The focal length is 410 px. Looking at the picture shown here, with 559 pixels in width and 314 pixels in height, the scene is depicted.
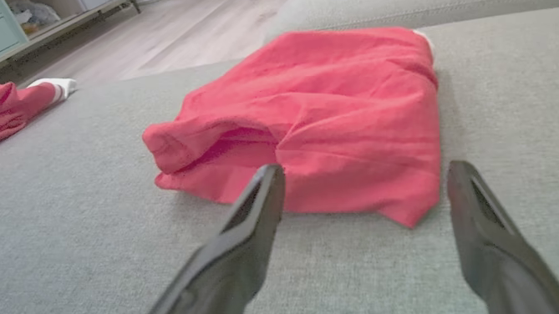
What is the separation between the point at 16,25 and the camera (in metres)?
2.285

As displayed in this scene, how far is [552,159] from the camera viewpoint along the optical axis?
0.193m

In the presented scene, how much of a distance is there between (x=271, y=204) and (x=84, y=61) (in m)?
2.515

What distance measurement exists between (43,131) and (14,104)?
0.065 metres

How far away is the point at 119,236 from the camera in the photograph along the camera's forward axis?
26.7cm

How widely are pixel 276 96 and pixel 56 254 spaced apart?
0.551 ft

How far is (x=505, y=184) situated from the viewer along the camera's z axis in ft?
0.631

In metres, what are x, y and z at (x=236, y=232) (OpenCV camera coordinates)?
(-0.009, 0.015, 0.088)

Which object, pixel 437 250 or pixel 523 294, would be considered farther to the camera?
pixel 437 250

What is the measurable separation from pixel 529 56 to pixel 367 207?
0.639ft

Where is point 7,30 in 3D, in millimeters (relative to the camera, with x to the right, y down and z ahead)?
(-1317, -626, 2247)

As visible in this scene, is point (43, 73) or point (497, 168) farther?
point (43, 73)

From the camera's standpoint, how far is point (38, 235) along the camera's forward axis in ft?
0.984

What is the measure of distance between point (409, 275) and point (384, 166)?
0.051 m

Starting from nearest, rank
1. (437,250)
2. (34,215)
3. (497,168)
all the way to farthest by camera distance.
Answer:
(437,250) < (497,168) < (34,215)

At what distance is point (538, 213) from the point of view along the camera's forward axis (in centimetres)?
17.4

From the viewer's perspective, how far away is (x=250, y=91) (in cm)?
24.9

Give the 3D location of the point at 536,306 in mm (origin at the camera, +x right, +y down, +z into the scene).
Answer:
(41, 24, 61)

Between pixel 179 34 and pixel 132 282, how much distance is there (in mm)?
2222

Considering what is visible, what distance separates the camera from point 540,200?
178 millimetres

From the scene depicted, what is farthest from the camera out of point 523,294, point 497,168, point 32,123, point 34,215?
point 32,123

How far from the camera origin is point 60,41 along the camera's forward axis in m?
2.969

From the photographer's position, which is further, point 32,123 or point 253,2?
point 253,2
